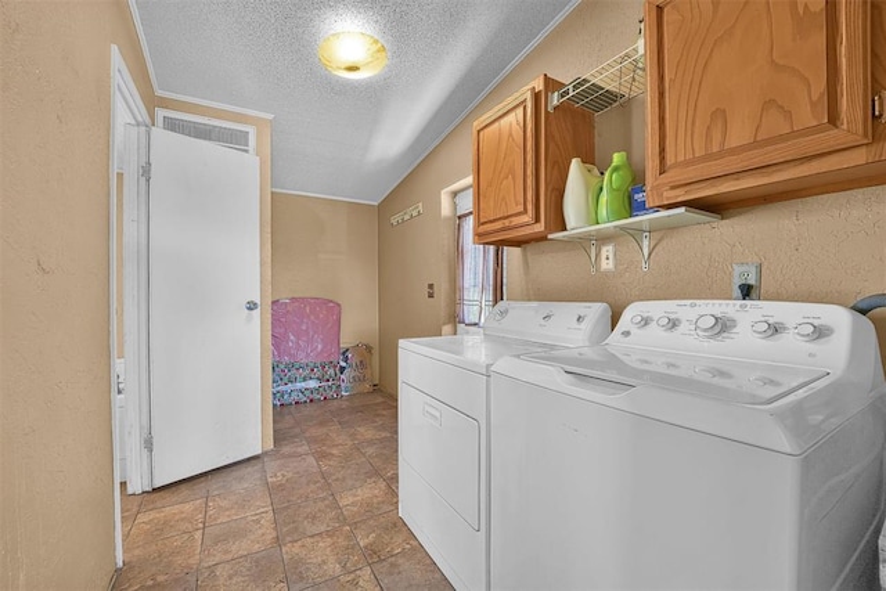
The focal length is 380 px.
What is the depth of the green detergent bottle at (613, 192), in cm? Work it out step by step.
Opposite edges: (619, 151), (613, 222)
True span ≈ 26.9 cm
Span in the image = √((619 − 613)² + (222 − 151)²) = 71 px
Distance = focal length × true span ÷ span in the image = 380 × 26.9 ÷ 71 = 144.0 cm
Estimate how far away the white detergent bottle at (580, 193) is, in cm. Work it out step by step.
Opposite edges: (580, 158), (570, 230)
True span ≈ 30.0 cm
Span in the image = √((580 − 570)² + (230 − 158)²) = 73 px
Distance = focal length × true span ÷ span in the image = 380 × 30.0 ÷ 73 = 156.2 cm
